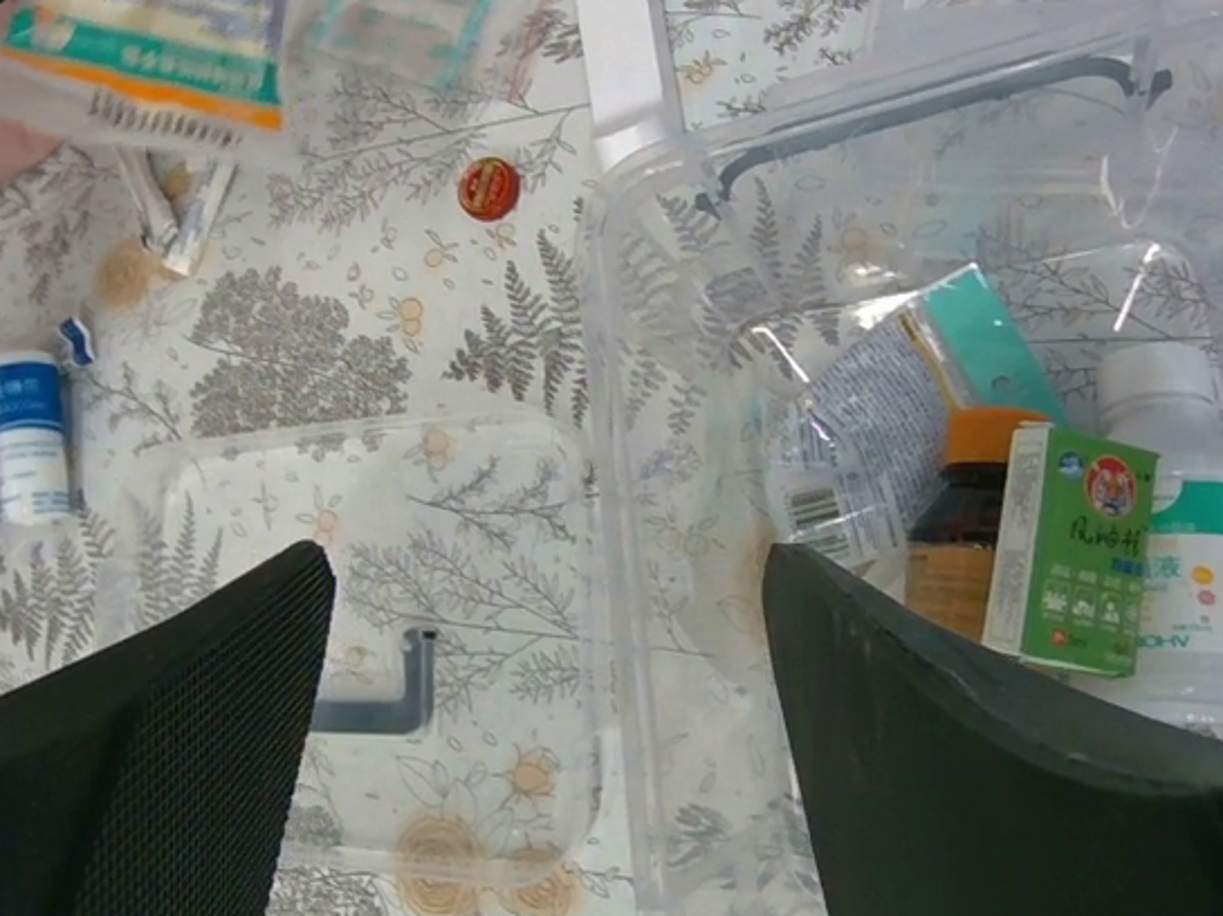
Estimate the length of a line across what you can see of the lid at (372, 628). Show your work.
Real size ≈ 17.9 cm
Endpoints: (360, 423), (388, 871)
Apparent size = √((388 - 360)² + (871 - 423)²) = 449 px
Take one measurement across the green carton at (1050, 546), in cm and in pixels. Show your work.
Real size ≈ 3.5 cm
Endpoints: (999, 539), (1146, 561)
Apparent size = √((1146 - 999)² + (561 - 539)²) = 149 px
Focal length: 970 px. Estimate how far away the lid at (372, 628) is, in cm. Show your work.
Distance from the camera = focal length × real size / apparent size = 970 × 17.9 / 449 = 38.7 cm
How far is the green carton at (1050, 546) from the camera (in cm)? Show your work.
Distance from the camera = focal length × real size / apparent size = 970 × 3.5 / 149 = 22.8 cm
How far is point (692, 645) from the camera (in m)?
0.340
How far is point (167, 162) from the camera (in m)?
0.489
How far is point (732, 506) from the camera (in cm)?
34.3
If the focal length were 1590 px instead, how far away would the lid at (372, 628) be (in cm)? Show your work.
Distance from the camera = focal length × real size / apparent size = 1590 × 17.9 / 449 = 63.4 cm
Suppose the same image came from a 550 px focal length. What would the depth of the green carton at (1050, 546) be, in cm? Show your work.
Distance from the camera = focal length × real size / apparent size = 550 × 3.5 / 149 = 12.9 cm
